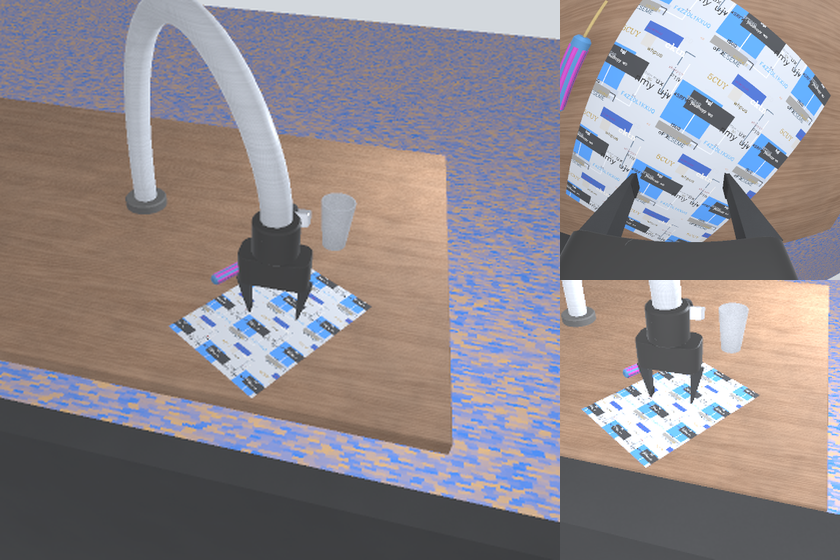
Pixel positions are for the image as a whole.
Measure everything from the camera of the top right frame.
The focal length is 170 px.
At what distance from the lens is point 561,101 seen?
121 mm

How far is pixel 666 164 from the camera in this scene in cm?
16.6

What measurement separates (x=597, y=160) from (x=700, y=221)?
14.5 cm

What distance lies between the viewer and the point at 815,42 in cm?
12.4

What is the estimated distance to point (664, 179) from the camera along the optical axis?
0.569 ft

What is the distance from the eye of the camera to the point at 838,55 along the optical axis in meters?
0.128

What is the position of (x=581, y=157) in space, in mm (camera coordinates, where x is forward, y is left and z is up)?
(159, 135, -20)

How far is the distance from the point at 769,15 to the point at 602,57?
158 mm

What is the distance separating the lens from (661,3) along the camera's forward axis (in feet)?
0.359

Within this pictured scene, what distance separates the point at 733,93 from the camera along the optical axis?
143mm

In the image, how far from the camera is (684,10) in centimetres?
11.3

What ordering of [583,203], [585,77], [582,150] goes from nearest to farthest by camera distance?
[585,77], [582,150], [583,203]

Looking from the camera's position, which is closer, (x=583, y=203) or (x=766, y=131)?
(x=766, y=131)

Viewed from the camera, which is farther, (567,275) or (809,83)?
(809,83)

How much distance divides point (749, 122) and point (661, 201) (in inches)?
5.12

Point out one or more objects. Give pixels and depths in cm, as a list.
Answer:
- screwdriver (570,68): 10.8 cm

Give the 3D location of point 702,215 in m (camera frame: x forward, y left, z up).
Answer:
(0.196, -0.003, -0.094)

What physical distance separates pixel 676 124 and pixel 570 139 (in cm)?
12.5
